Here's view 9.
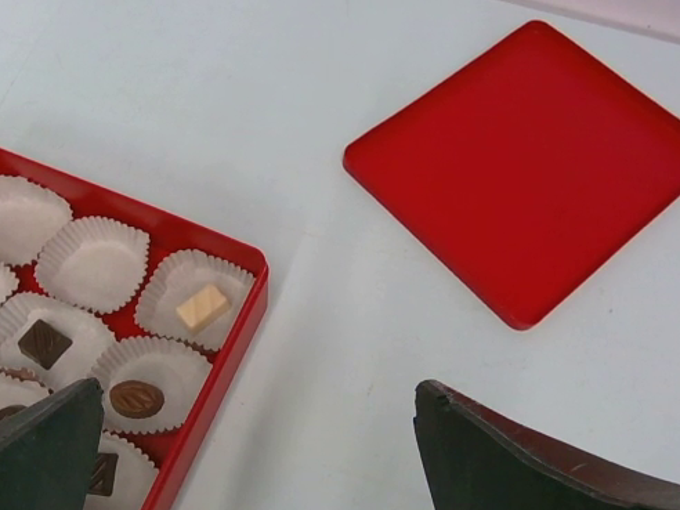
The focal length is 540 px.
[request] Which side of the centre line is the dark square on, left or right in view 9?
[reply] left
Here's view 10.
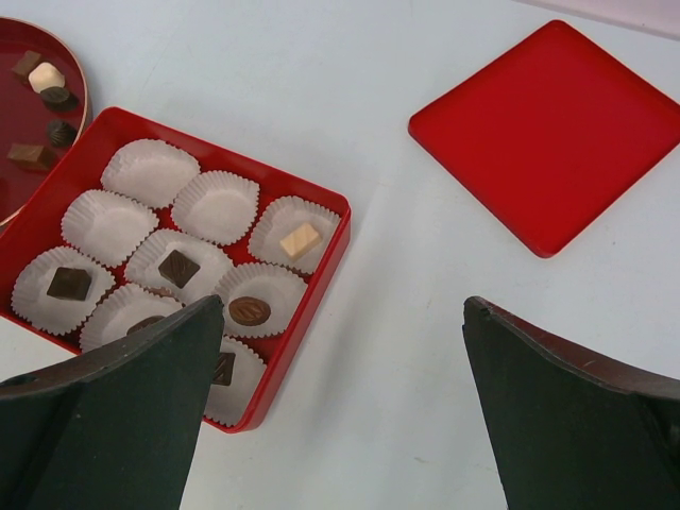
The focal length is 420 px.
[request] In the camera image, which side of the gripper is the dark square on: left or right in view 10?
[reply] left
